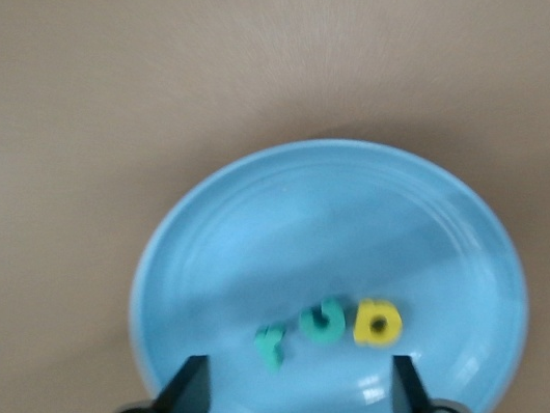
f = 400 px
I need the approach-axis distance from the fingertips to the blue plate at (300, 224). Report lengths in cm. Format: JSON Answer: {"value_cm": 5}
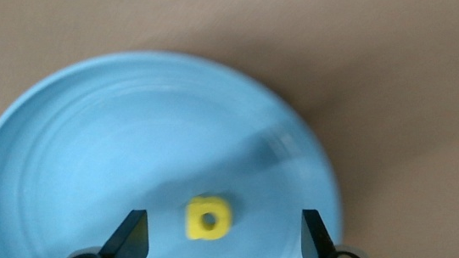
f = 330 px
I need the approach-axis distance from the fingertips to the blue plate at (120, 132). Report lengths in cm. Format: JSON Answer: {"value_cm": 2}
